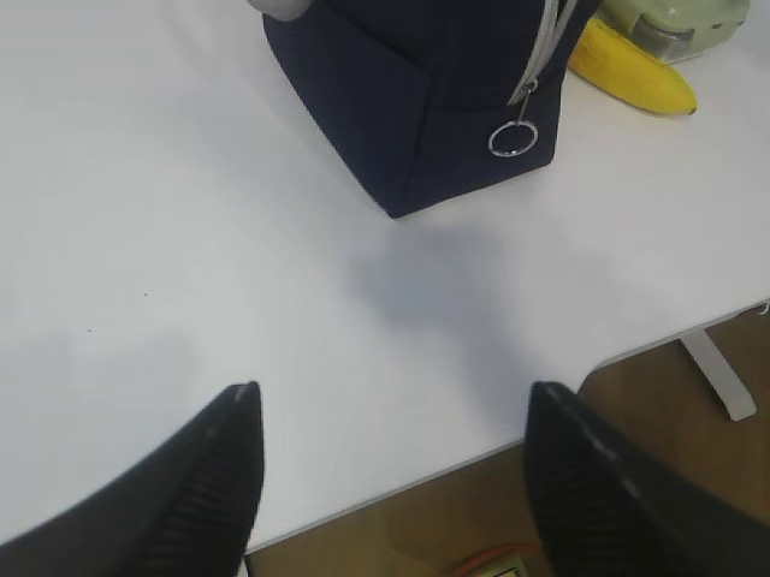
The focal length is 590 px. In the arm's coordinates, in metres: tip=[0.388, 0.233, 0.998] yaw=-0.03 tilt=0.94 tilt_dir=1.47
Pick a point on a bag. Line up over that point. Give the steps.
Bag: at (422, 95)
Spot straight below the gripper: (346, 560)
Offset right in the image ≈ 0.026 m
Offset up in the image ≈ 0.218 m
Image right, in the arm's axes = (cos(yaw), sin(yaw)) = (cos(-0.03), sin(-0.03)) = (1.000, -0.030)
Image up, in the arm's axes = (-sin(yaw), cos(yaw)) = (0.030, 1.000)
Move = offset right * image right + offset up * image up = 0.026 * (1.000, -0.030) + 0.218 * (0.030, 1.000) = (0.033, 0.217) m
New position = tip + move = (0.388, 0.233) + (0.033, 0.217) = (0.421, 0.450) m
Length of the move = sqrt(0.033^2 + 0.217^2) = 0.219 m
Already lined up (within 0.02 m)? 0.219 >= 0.02, so no
